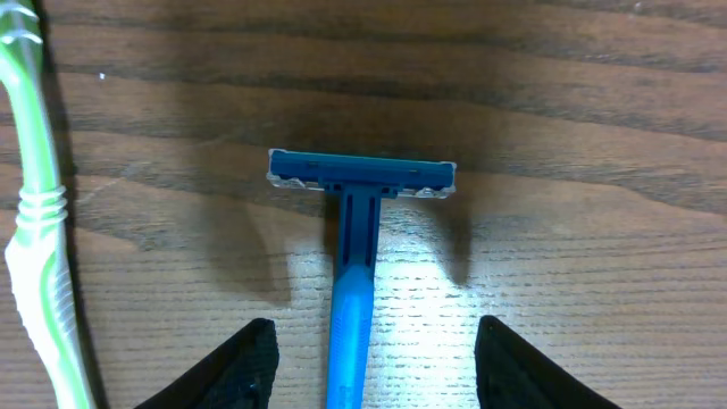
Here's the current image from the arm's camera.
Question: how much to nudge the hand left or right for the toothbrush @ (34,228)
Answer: It's 78 millimeters left.

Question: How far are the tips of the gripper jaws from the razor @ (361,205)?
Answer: Estimated at 36 millimeters.

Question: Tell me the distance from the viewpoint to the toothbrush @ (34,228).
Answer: It's roughly 87 millimeters from the lens.

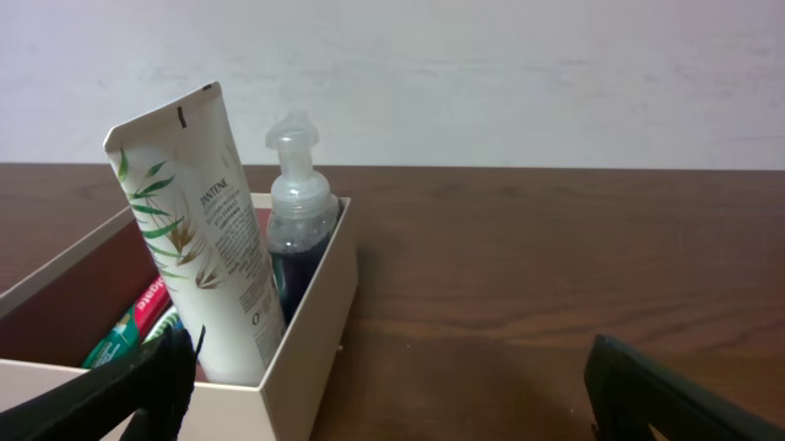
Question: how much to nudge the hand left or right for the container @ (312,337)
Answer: It's 48 millimeters left.

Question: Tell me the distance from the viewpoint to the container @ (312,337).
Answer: It's roughly 246 millimeters from the lens.

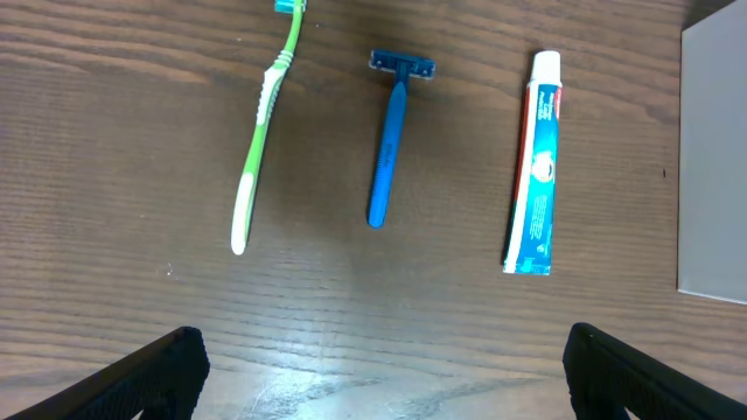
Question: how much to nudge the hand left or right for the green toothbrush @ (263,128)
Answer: It's 70 millimeters left.

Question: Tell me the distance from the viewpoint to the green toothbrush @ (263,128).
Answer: It's roughly 234 millimeters from the lens.

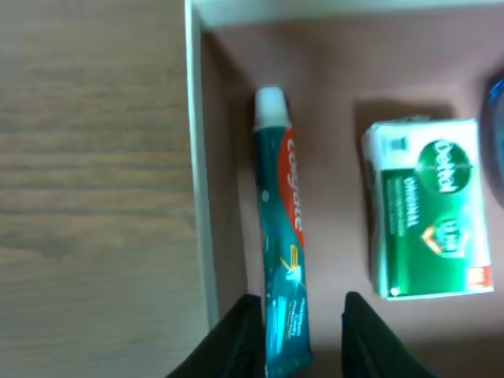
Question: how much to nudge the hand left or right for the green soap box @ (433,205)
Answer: It's 66 millimeters right.

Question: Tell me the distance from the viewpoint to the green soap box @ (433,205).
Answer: It's roughly 160 millimeters from the lens.

